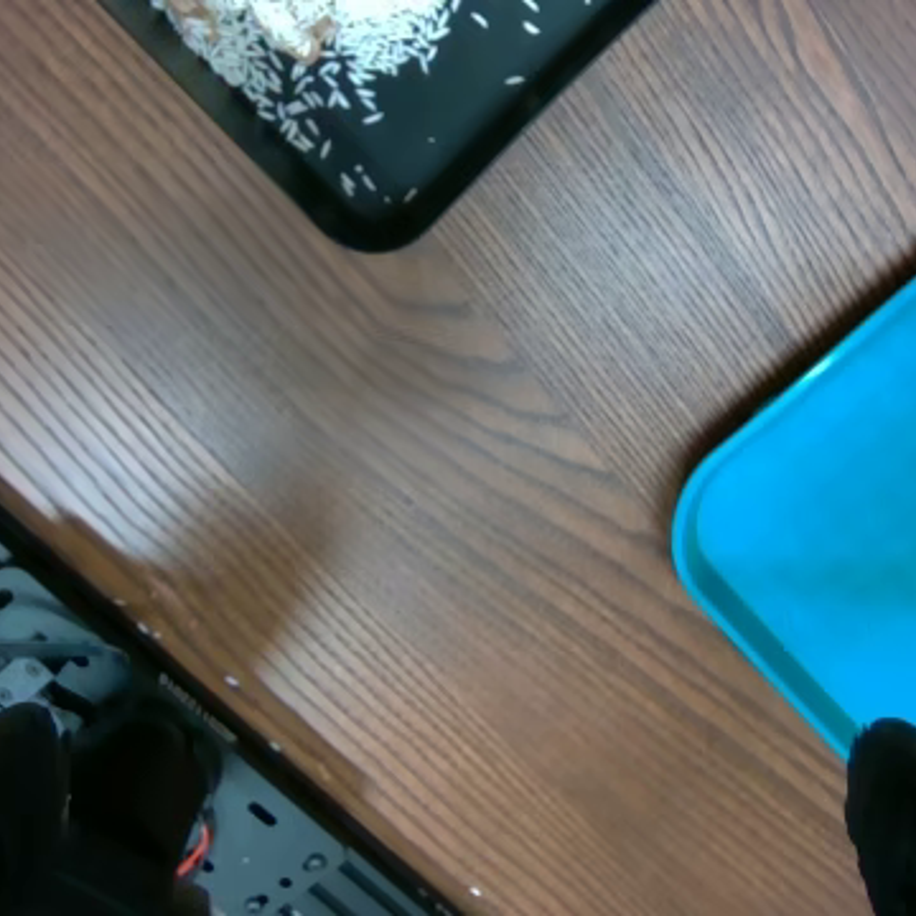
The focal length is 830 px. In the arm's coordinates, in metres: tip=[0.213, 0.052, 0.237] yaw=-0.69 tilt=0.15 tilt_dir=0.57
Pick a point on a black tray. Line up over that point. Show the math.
Black tray: at (454, 113)
Where the gripper would land: (434, 349)
Gap right in the picture ≈ 0.008 m
Gap up in the picture ≈ 0.089 m
Picture right, in the arm's axes = (cos(yaw), sin(yaw)) = (cos(-0.69), sin(-0.69)) = (0.771, -0.637)
Picture up, in the arm's axes = (-sin(yaw), cos(yaw)) = (0.637, 0.771)
Move = gap right × picture right + gap up × picture up = 0.008 × (0.771, -0.637) + 0.089 × (0.637, 0.771) = (0.063, 0.064) m
Target = tip + move = (0.213, 0.052) + (0.063, 0.064) = (0.276, 0.116) m
Length of the move = √(0.063² + 0.064²) = 0.090 m
Lined up before the move (within 0.02 m)? 0.090 ≥ 0.02, so no
